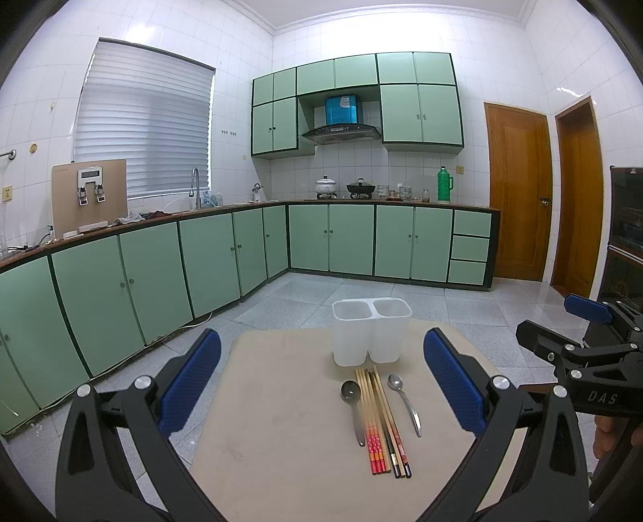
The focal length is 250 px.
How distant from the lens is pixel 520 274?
2.26m

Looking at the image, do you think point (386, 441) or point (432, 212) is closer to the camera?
point (386, 441)

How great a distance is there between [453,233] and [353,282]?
3.521 feet

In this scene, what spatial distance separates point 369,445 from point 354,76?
280.1cm

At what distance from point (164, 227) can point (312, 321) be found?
115.9 cm

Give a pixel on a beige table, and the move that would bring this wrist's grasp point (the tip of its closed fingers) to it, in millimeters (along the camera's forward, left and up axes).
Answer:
[281,442], offset (162, 61, -233)

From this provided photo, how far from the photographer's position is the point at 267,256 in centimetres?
232.9

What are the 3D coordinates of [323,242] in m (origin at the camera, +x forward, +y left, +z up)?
(2.539, -0.009, 0.212)

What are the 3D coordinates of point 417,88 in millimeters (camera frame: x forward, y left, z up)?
(1825, -917, 1689)

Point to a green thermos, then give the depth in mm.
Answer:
(444,185), 1991 mm

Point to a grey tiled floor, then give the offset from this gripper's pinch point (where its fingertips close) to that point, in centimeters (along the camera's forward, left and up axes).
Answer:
(313, 292), offset (206.1, 8.1, -23.2)

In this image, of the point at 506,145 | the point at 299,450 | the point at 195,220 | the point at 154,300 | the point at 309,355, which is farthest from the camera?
the point at 506,145

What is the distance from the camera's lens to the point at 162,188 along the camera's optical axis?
1.68 m

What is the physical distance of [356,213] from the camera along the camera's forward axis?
2322 mm

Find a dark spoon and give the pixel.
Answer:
(353, 405)

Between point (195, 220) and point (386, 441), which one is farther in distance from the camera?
point (195, 220)

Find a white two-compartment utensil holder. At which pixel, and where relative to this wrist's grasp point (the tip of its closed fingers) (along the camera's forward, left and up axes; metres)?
[372, 331], offset (0.308, -0.092, -0.092)

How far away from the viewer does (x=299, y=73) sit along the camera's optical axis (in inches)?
86.22

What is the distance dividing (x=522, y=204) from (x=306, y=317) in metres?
2.64

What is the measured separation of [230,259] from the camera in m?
1.82

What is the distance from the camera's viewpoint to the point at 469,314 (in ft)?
5.33

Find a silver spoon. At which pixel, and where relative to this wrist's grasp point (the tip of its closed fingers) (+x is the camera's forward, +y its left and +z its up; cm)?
(406, 400), offset (23.2, -14.5, -20.5)

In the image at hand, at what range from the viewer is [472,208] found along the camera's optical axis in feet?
6.15
